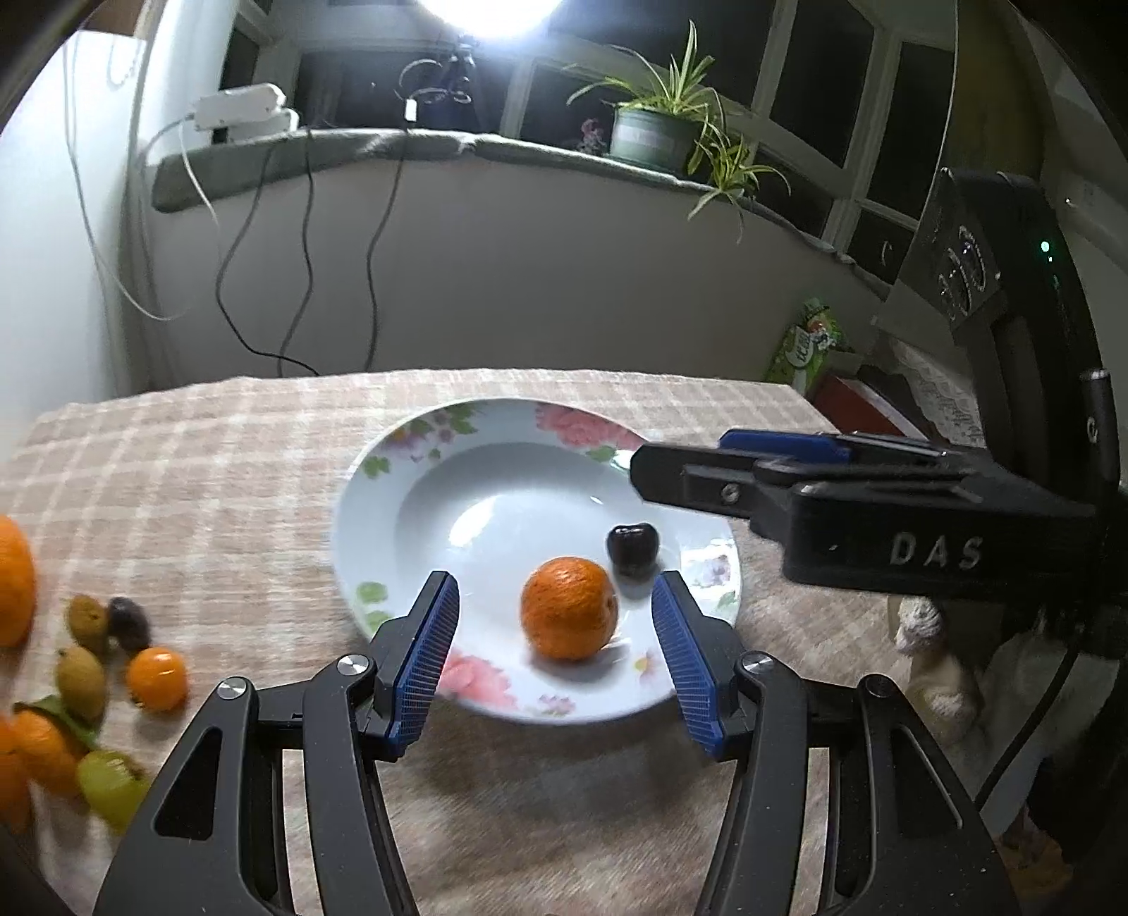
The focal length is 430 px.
pixel of the white floral plate - <424, 466>
pixel of the potted plant - <656, 127>
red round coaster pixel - No red round coaster in this image.
required jaw opening for the dark cherry - 24 millimetres.
